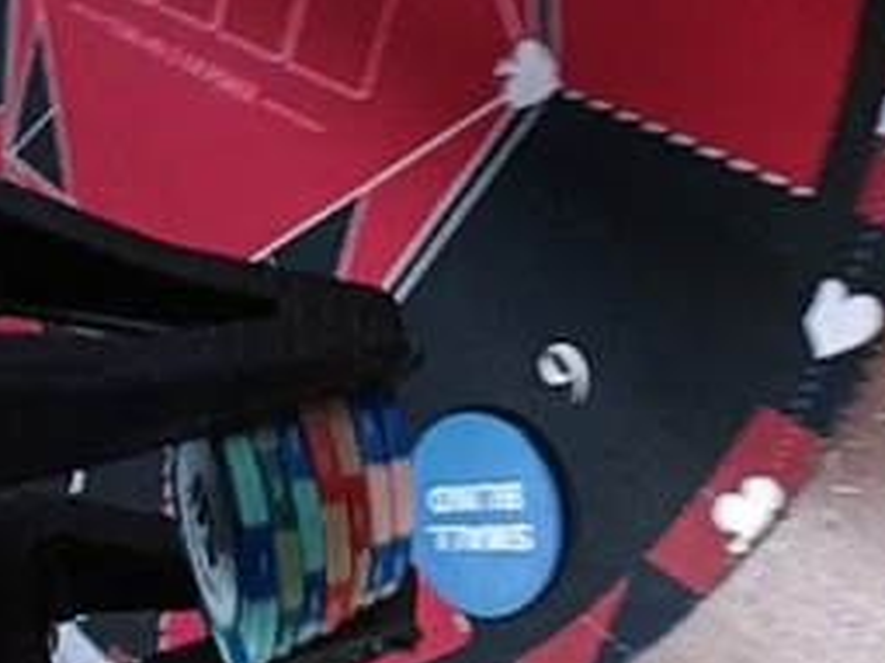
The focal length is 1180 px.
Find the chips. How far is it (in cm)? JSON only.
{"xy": [300, 518], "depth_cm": 13.9}
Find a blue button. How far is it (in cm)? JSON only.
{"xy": [487, 508], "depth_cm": 26.9}
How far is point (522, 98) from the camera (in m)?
0.266
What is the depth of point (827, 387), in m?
0.212
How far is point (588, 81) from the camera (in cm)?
25.2
